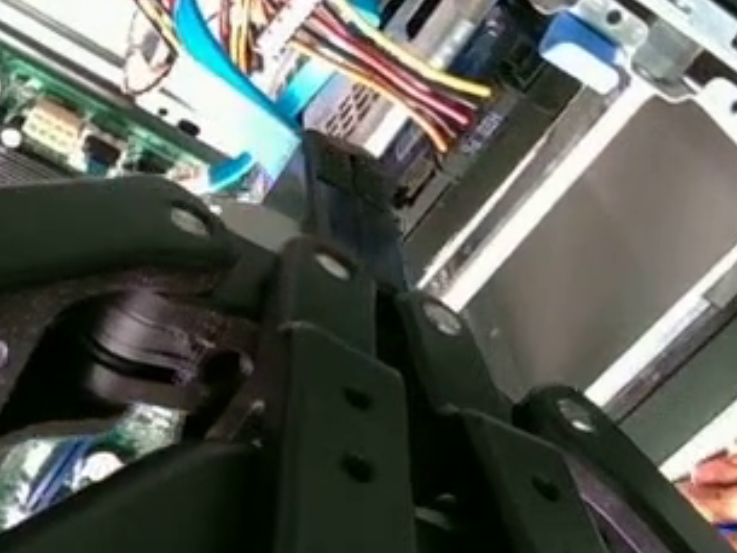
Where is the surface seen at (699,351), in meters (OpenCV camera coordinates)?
(0.076, 0.017, 0.232)

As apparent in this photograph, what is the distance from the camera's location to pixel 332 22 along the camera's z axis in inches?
7.58

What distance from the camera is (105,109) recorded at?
353mm

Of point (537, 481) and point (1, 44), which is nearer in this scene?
point (537, 481)

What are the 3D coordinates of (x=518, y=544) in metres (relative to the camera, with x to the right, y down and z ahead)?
(0.013, 0.024, 0.088)

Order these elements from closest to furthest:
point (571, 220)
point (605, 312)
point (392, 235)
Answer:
point (392, 235), point (605, 312), point (571, 220)

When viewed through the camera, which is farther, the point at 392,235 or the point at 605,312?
the point at 605,312

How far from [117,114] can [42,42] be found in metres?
0.038

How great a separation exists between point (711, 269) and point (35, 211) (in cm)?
17.3

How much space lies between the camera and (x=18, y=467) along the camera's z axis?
44.5 cm

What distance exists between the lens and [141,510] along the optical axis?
7.8 centimetres

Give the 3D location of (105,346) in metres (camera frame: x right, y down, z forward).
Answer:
(-0.030, 0.008, 0.107)

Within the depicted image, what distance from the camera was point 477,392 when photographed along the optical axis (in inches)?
4.67

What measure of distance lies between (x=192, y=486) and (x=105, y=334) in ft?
0.096

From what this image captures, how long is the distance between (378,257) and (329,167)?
2.0cm

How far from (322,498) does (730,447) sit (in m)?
0.452

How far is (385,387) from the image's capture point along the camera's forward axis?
0.099m

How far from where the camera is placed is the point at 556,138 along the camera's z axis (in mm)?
224

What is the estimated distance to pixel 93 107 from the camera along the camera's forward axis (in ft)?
1.152

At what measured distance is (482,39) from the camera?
213 mm

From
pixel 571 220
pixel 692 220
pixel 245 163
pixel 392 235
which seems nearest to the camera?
pixel 392 235

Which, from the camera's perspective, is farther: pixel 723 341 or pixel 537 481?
pixel 723 341

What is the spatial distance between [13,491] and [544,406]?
39.2cm
